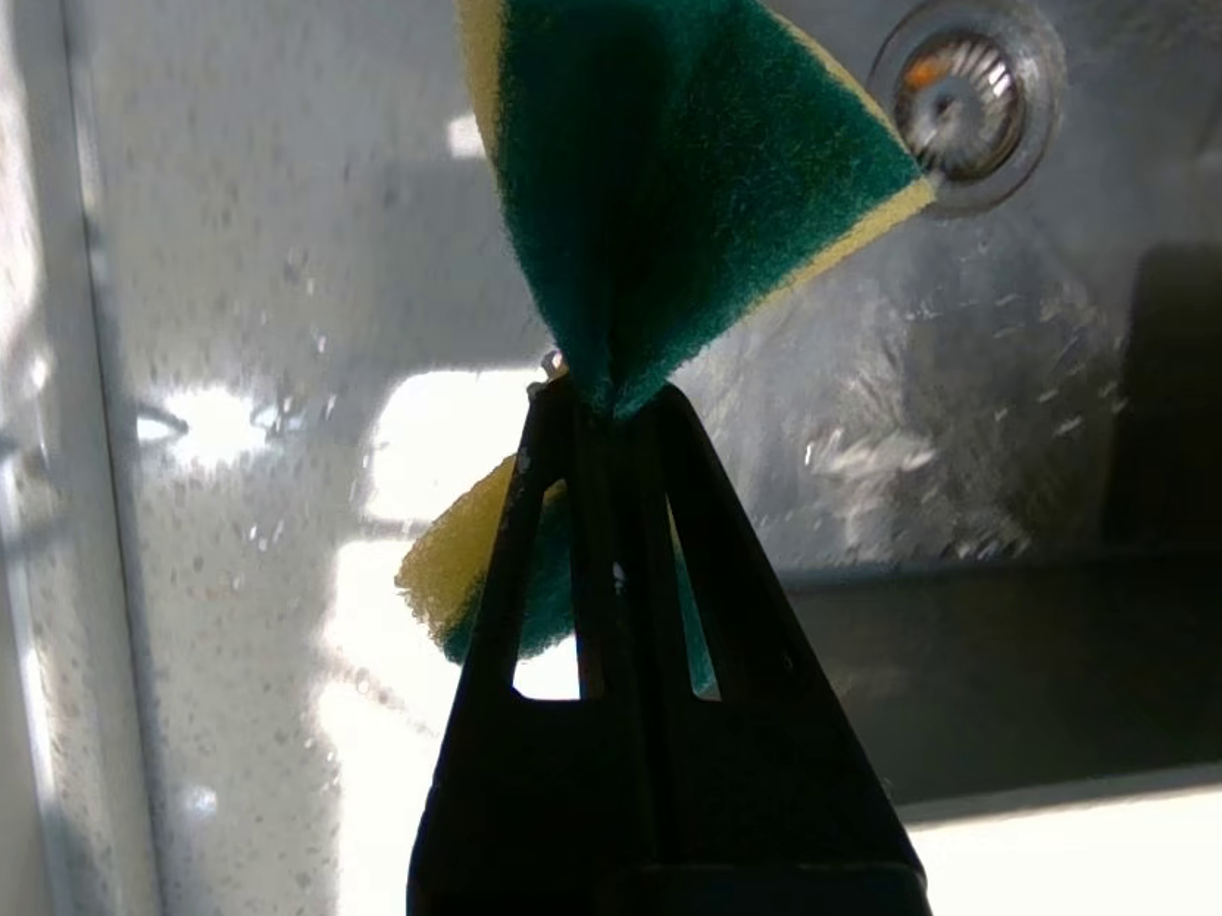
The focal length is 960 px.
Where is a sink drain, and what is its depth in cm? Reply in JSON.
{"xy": [963, 81], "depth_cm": 49.6}
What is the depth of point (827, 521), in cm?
53.3
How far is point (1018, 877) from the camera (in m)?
0.353
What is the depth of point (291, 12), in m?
0.267
